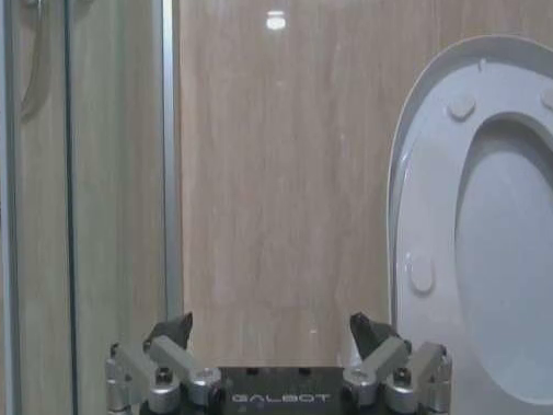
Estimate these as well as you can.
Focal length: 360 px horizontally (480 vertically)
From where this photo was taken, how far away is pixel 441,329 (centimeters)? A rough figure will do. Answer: 46 centimeters
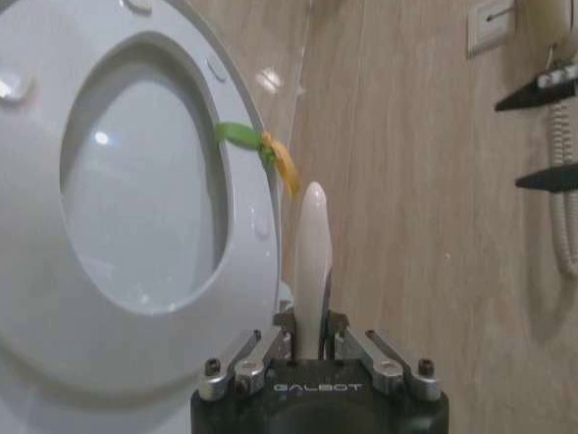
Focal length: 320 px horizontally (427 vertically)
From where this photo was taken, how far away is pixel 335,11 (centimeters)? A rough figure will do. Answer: 111 centimeters
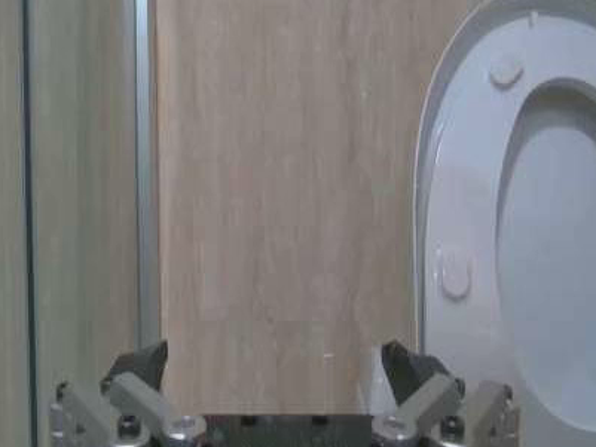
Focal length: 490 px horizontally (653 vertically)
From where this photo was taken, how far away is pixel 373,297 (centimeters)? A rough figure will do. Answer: 85 centimeters
